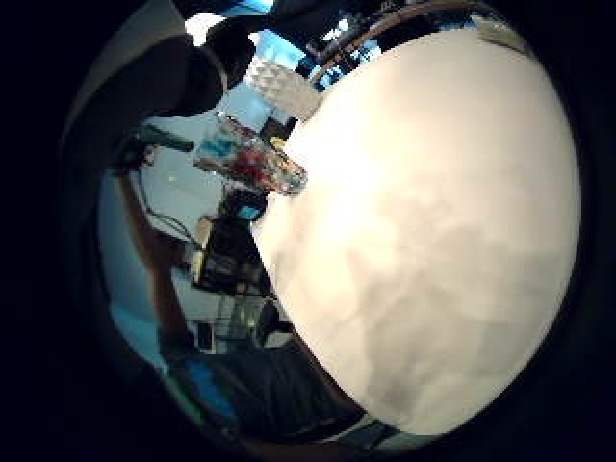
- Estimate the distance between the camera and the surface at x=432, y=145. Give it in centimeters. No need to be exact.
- 12 cm
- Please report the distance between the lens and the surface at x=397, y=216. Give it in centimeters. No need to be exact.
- 14 cm
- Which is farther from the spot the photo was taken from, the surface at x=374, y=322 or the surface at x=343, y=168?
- the surface at x=343, y=168
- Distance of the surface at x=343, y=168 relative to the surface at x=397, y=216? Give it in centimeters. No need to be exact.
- 12 cm
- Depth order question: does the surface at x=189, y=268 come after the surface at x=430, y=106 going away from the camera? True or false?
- true
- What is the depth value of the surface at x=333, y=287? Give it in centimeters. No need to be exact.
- 18 cm
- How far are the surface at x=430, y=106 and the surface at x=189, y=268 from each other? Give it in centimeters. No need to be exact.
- 307 cm
